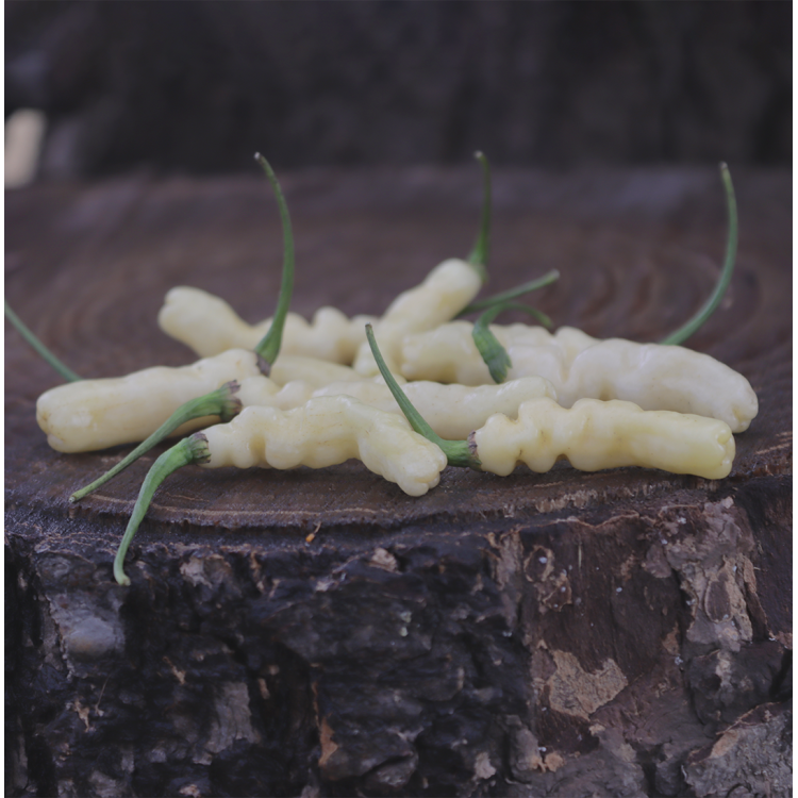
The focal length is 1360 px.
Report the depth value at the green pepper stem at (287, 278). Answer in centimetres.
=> about 27.9cm
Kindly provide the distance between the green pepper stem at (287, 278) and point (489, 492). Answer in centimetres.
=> about 6.6cm
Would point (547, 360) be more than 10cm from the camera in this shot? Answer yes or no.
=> yes
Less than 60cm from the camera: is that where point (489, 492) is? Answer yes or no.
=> yes
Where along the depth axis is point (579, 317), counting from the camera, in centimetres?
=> about 34.7cm
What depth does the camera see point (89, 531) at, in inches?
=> about 9.6in
